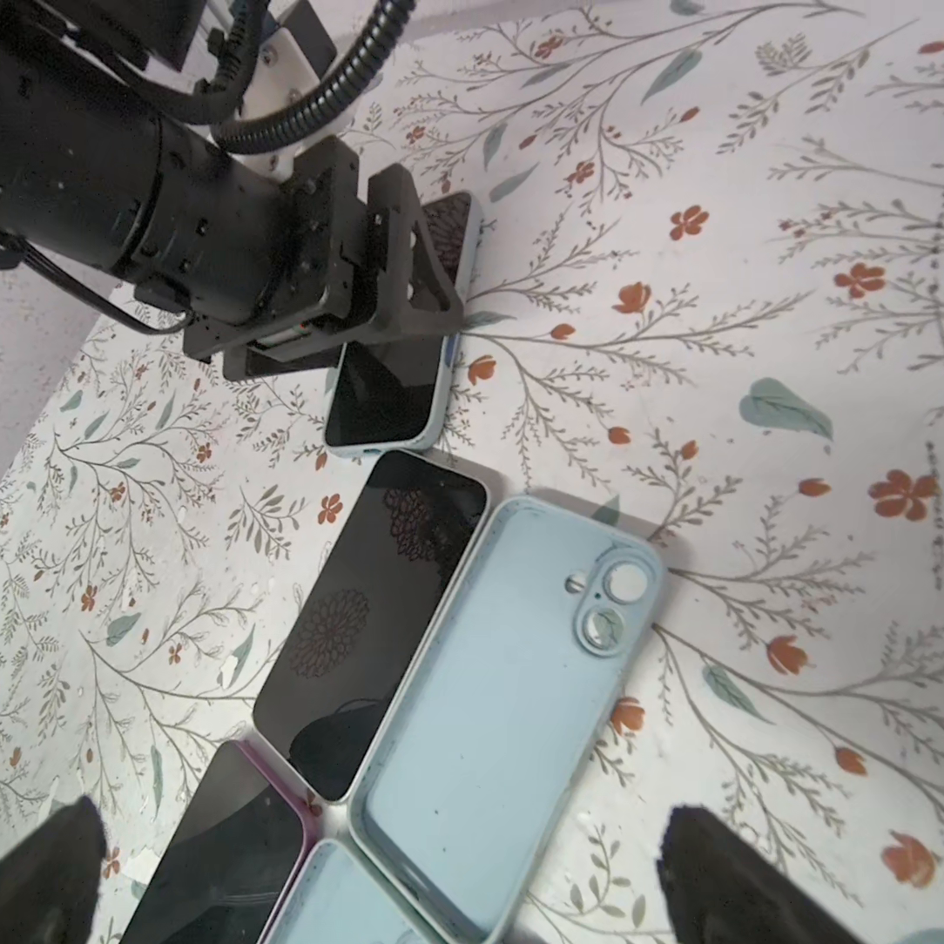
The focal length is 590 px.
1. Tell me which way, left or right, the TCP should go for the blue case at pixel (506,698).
Right.
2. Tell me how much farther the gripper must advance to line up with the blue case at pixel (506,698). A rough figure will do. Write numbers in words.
Eleven centimetres.
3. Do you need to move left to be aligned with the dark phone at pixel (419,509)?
Nope.
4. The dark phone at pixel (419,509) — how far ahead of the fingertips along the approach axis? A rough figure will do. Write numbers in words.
Nineteen centimetres.
